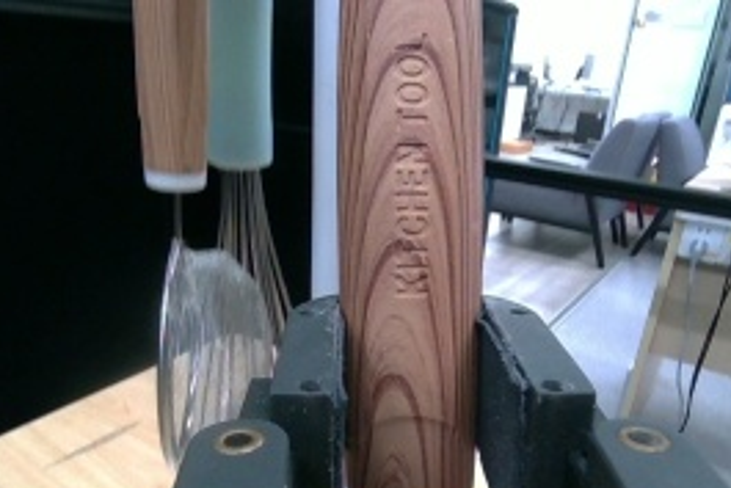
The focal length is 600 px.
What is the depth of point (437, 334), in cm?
9.3
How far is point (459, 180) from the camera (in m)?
0.09
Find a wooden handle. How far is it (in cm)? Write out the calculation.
Location: (409, 56)
Endpoints: (343, 264), (481, 264)
Size in the image = 481 - 343 = 138 px
Real size ≈ 2.2 cm
Depth = focal length * real size / size in the image = 600 * 2.2 / 138 = 9.6 cm
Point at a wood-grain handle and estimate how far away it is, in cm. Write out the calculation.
Location: (183, 37)
Endpoints: (139, 96), (205, 96)
Size in the image = 205 - 139 = 66 px
Real size ≈ 1.6 cm
Depth = focal length * real size / size in the image = 600 * 1.6 / 66 = 14.5 cm
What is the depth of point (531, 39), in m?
4.41
